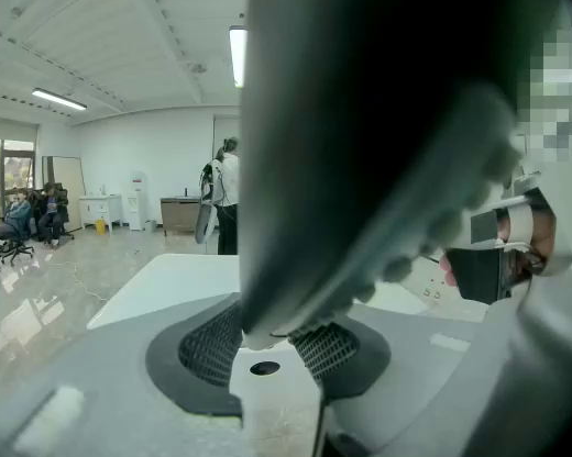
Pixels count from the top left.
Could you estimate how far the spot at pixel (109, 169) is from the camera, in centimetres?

Its depth is about 228.2 centimetres.

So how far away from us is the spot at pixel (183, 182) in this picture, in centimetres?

Approximately 292.1 centimetres.

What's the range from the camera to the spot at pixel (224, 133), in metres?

Its depth is about 2.941 metres.

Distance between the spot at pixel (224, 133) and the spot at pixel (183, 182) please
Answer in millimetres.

It's about 1347 millimetres.

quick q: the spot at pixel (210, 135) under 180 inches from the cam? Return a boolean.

true

